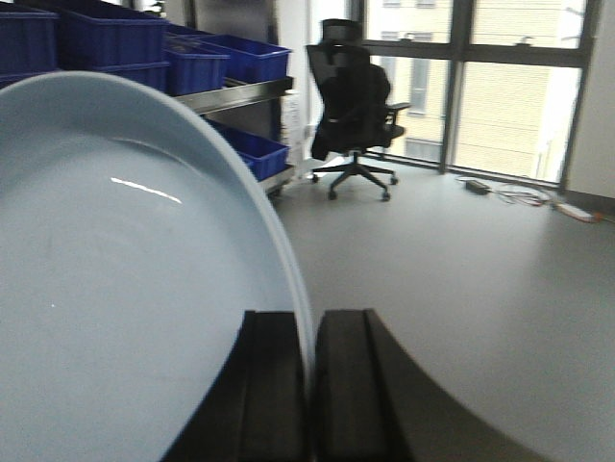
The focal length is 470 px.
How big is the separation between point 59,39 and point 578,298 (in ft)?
7.626

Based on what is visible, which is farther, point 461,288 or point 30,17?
point 461,288

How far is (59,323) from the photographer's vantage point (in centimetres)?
16.4

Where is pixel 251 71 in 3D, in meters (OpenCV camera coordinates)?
(-0.299, -0.787, 2.601)

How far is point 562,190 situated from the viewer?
3.267 m

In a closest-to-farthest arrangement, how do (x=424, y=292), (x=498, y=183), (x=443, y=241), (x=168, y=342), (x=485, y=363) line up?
(x=168, y=342)
(x=485, y=363)
(x=424, y=292)
(x=443, y=241)
(x=498, y=183)

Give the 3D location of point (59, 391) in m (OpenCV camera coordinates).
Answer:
(-0.082, 0.058, 0.159)

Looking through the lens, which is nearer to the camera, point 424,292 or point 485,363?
point 485,363

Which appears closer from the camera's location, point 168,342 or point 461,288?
point 168,342

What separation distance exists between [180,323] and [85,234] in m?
0.050

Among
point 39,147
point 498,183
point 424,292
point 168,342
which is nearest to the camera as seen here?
point 168,342

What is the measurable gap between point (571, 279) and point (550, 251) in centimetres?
28.6

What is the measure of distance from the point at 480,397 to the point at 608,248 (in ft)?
4.922

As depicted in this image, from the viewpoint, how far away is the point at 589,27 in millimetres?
3136

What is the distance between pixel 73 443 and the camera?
0.516 ft

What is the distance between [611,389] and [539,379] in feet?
0.720

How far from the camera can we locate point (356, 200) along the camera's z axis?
3136 mm

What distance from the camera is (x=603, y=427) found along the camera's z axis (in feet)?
4.586

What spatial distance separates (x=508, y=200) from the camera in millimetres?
3184

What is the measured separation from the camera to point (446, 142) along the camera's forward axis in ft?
12.197

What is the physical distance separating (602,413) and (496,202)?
1854 millimetres

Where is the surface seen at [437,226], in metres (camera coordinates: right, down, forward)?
(0.758, 0.061, 2.754)

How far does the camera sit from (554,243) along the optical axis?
8.394 ft
